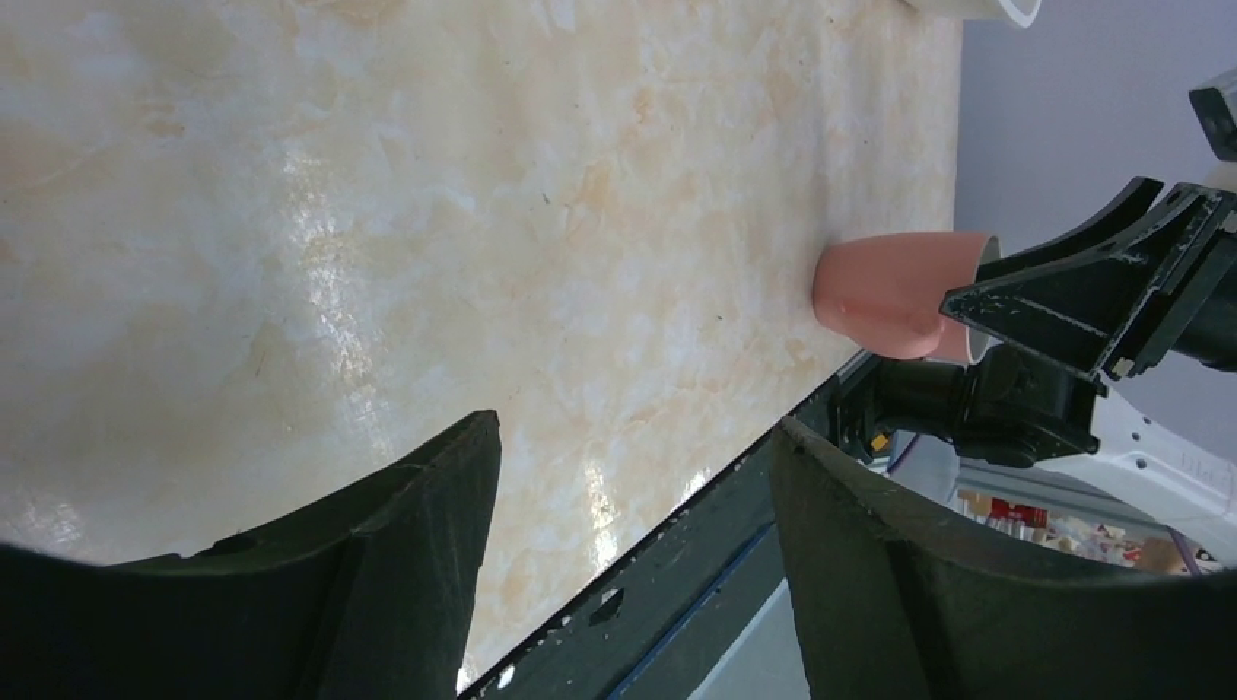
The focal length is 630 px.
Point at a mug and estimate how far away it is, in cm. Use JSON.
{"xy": [890, 292], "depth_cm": 38.9}
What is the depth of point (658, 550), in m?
0.34
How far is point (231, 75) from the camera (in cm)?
15.9
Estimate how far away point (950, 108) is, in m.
0.63
